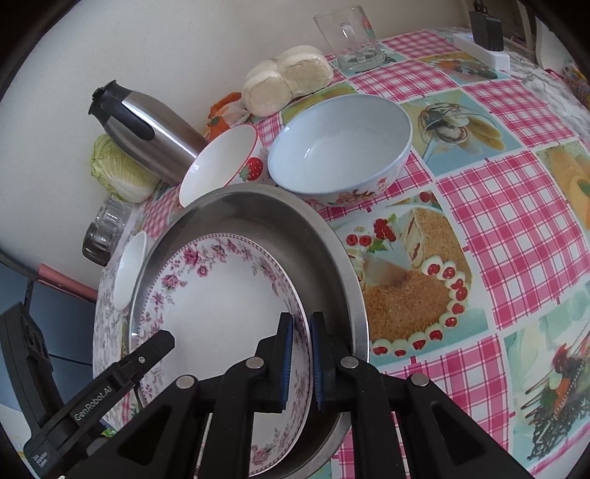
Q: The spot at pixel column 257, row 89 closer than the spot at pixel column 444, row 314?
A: No.
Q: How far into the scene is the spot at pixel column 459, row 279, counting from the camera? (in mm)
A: 124 millimetres.
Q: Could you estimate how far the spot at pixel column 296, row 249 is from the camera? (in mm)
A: 143 millimetres.
